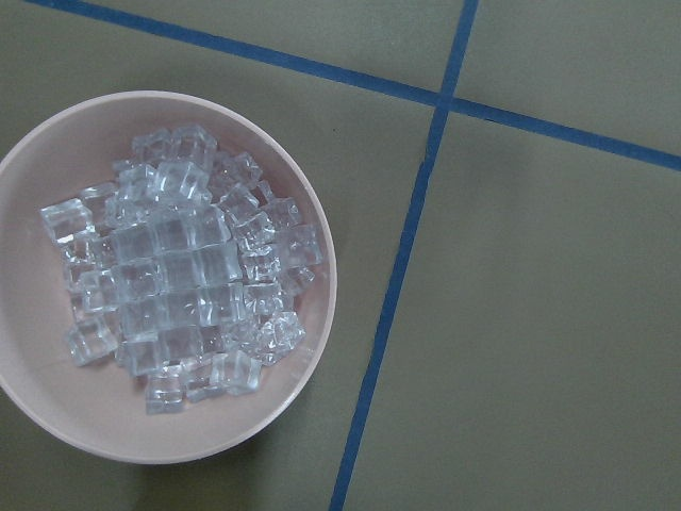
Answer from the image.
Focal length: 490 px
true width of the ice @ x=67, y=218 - 2.7 centimetres
